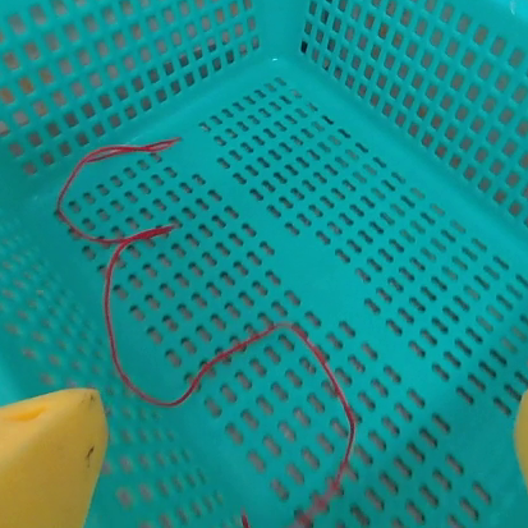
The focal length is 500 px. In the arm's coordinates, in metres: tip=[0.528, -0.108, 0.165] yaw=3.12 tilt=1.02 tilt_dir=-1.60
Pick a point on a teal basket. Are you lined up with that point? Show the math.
Teal basket: at (432, 88)
Going straight down, the gripper lands at: (304, 483)
Error right in the picture ~ 0.069 m
Error up in the picture ~ 0.192 m
Picture right, in the arm's axes = (cos(yaw), sin(yaw)) = (cos(3.12), sin(3.12)) = (-1.000, 0.022)
Picture up, in the arm's axes = (-sin(yaw), cos(yaw)) = (-0.022, -1.000)
Move = error right * picture right + error up * picture up = 0.069 * (-1.000, 0.022) + 0.192 * (-0.022, -1.000) = (-0.073, -0.190) m
Target = tip + move = (0.528, -0.108) + (-0.073, -0.190) = (0.455, -0.298) m
Distance to move = sqrt((-0.073)**2 + (-0.190)**2) = 0.204 m
Lined up (within 0.02 m)? 0.204 >= 0.02, so no
